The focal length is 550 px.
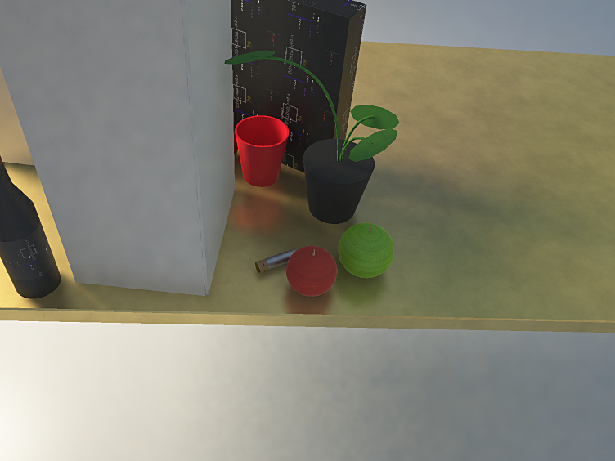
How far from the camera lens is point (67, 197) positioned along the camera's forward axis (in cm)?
66.0

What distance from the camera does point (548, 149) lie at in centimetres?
110.2

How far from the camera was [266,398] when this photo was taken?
1.645 m

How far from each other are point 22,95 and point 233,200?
16.13 inches

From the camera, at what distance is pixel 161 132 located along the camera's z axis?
582mm

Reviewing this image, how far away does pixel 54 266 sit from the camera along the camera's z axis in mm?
753

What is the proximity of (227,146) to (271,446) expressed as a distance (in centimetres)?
103.4

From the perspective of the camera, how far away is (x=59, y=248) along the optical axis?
2.692ft

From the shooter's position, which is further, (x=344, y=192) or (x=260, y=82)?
(x=260, y=82)

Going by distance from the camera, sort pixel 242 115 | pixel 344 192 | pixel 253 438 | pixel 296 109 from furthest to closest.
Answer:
pixel 253 438 → pixel 242 115 → pixel 296 109 → pixel 344 192

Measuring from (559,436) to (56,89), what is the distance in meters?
1.658

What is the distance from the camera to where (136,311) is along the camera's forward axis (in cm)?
75.4

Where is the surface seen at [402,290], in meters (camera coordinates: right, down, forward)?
(0.142, 0.089, 0.816)

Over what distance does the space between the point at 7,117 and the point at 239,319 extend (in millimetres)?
501

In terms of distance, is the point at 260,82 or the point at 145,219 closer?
the point at 145,219

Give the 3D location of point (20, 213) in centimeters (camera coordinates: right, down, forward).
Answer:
(-34.7, -2.0, 66.0)

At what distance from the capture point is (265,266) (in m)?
0.808
